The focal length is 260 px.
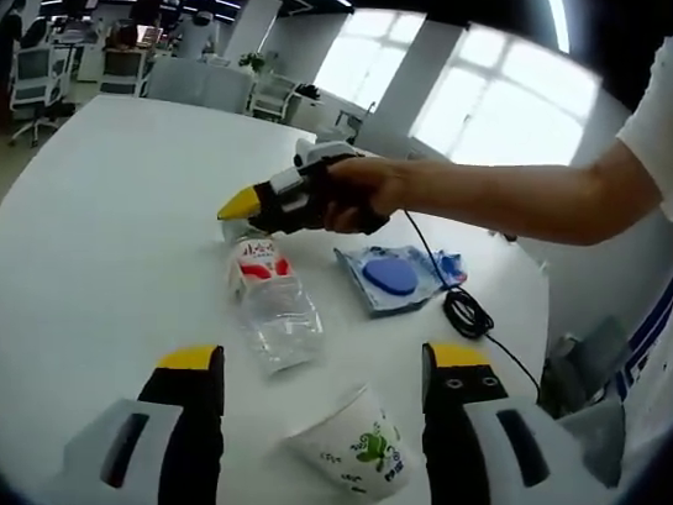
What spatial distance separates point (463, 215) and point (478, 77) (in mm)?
2921

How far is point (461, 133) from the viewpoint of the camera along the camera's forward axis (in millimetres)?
2339

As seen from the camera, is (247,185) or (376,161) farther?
(247,185)

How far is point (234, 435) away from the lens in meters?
0.14

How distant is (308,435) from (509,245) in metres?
1.64

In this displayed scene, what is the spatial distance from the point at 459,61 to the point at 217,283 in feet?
10.88

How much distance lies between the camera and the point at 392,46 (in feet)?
9.05

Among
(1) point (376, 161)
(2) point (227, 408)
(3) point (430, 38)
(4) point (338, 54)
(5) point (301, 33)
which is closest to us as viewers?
(2) point (227, 408)

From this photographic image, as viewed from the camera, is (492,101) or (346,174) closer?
(346,174)

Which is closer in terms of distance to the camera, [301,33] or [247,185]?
[247,185]

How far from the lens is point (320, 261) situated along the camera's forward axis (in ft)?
1.19

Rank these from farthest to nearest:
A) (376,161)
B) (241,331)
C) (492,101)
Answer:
(492,101)
(376,161)
(241,331)

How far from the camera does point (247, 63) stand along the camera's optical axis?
2552 millimetres

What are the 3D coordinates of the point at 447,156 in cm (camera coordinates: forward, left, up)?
(249.4, -121.7, 101.8)

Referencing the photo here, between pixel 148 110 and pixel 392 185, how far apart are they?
2.338 ft

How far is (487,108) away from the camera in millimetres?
2065

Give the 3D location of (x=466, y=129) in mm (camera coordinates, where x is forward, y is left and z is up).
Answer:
(2286, -1399, 1276)

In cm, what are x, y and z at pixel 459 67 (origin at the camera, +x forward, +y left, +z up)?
(216.5, -146.1, 207.2)

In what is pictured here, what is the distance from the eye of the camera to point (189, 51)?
5.034 ft

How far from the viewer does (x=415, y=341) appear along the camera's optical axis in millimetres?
319

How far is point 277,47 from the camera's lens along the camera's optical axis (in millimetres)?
4588

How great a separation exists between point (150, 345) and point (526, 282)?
3.944 ft

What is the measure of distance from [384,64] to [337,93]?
0.95 metres
